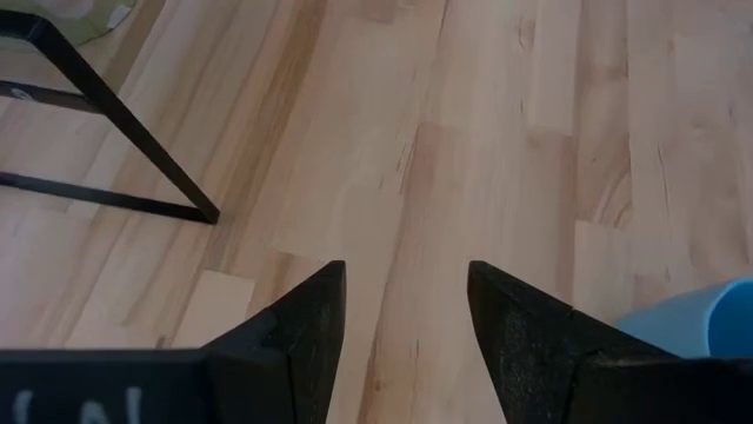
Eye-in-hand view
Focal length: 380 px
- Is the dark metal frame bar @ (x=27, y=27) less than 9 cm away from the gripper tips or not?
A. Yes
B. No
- B
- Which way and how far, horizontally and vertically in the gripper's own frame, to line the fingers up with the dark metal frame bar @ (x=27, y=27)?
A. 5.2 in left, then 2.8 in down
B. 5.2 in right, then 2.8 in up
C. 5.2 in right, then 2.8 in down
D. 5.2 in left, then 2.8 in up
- D
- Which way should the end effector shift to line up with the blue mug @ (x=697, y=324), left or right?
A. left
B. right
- B
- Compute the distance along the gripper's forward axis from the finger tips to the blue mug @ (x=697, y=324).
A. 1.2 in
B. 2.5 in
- B
